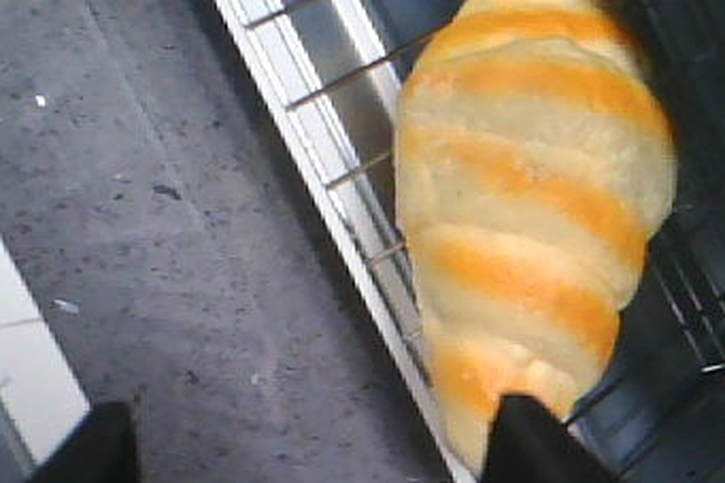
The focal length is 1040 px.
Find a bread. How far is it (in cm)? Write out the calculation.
Pixel: (536, 150)
Endpoints: (398, 219), (674, 162)
Apparent size = √((674 − 398)² + (219 − 162)²) = 282 px
Physical size ≈ 7.2 cm
Depth = focal length × physical size ÷ apparent size = 1040 × 7.2 ÷ 282 = 26.6 cm
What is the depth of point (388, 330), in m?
0.324
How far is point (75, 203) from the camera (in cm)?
31.3
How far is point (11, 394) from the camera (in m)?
0.265
